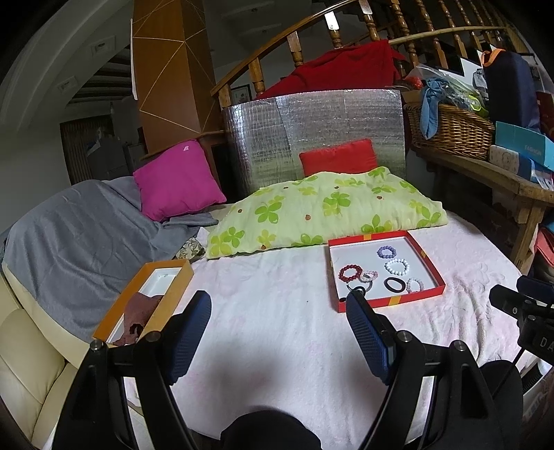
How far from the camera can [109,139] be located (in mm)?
2982

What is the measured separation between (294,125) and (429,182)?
35.65 inches

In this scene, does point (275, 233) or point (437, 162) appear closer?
point (275, 233)

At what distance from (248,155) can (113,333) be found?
1.108 m

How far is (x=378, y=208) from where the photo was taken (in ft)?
2.088

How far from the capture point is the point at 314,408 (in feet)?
0.847

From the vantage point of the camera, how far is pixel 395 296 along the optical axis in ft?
1.257

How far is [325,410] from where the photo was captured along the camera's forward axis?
252 millimetres

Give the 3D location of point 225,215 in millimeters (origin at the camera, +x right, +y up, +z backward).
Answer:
(-223, 93, -894)

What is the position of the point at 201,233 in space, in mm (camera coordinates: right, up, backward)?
(-307, 14, -828)

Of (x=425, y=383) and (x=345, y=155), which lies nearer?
(x=425, y=383)

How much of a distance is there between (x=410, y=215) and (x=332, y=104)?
745 mm

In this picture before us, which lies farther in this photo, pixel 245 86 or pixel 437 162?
pixel 245 86

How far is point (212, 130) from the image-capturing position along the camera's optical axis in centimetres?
104.3

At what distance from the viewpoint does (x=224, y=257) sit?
0.724 metres

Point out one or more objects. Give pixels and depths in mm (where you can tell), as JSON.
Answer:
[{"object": "orange box", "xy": [173, 277]}, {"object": "dark red cloth", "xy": [140, 310], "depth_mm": 446}, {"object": "shallow red tray", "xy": [428, 291], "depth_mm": 371}]

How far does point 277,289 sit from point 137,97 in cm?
127.5

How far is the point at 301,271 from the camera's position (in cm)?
57.9
